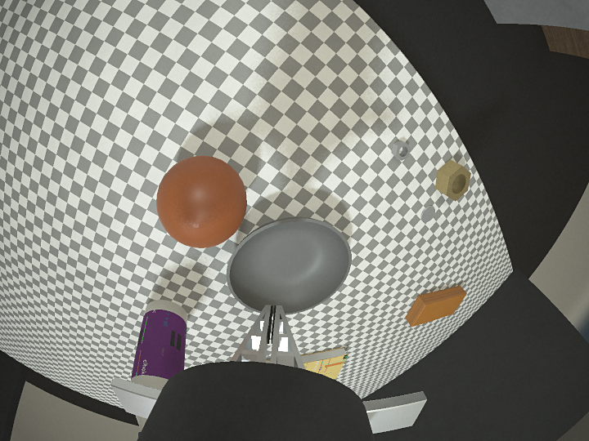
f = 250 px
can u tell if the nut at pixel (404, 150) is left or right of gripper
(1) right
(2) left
(1)
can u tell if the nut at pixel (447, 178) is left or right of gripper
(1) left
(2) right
(2)
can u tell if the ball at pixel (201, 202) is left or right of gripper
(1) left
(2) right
(1)
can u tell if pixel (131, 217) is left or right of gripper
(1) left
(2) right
(1)
